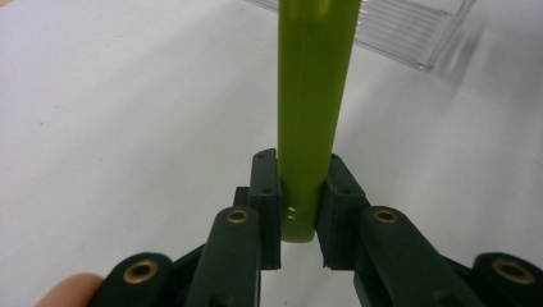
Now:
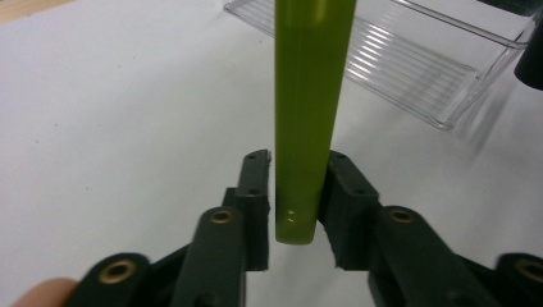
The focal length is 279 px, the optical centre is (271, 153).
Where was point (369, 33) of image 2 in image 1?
out of view
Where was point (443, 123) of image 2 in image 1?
[424, 64]
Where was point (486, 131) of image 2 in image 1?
[463, 67]
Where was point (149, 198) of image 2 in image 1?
[161, 161]
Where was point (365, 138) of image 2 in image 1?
[354, 86]
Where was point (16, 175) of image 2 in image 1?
[29, 156]
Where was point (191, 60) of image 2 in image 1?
[177, 33]
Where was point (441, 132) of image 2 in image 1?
[422, 73]
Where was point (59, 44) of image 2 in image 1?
[41, 31]
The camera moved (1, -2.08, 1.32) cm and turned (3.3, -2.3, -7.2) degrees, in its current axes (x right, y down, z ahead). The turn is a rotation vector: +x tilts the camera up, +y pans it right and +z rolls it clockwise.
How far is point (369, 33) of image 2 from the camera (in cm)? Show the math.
Same point in image 1: out of view, so can't triangulate
Depth ~ 29.2 cm
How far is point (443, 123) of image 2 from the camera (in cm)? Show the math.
Same point in image 1: (424, 64)
Lens distortion: small
Corrected for the turn = (424, 64) rotated by (-3.3, 2.3, 7.2) degrees = (446, 100)
Shift in y = 100 - 123 = -23 px
Pixels from centre = 100 - 153 = -53 px
Depth = (focal length * move down - pixels from centre * move ahead) / shift = (279 * (-2.08) - (-53) * 1.32) / (-23) = (-580.32 - (-69.96)) / (-23) = -510.36 / (-23) = 22.2 cm
